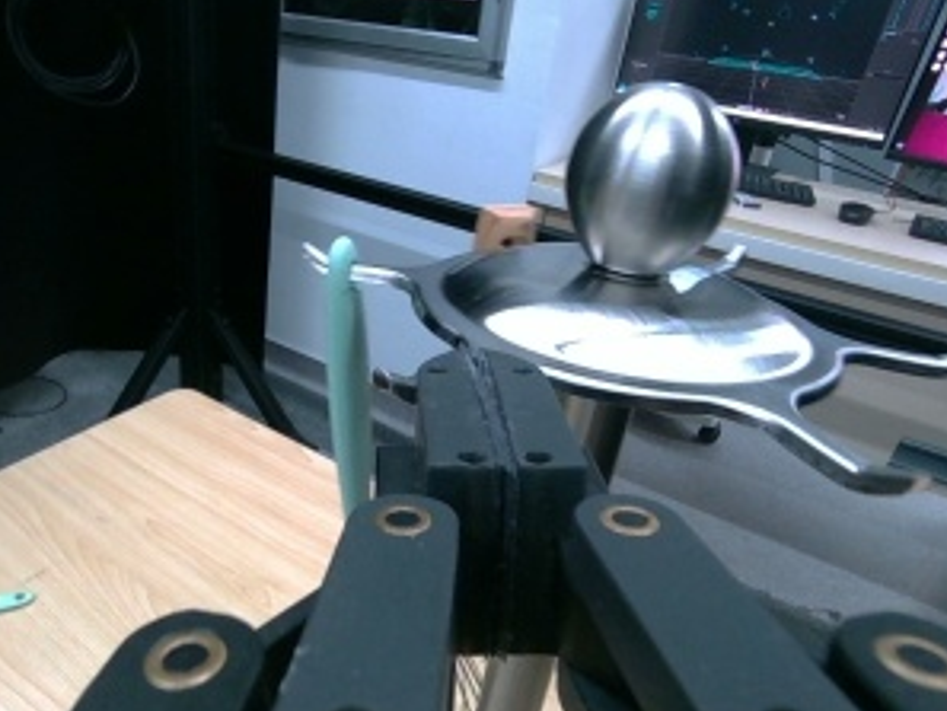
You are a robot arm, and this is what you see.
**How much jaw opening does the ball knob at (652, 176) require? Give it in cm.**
2.9

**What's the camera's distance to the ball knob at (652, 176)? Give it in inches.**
4.9

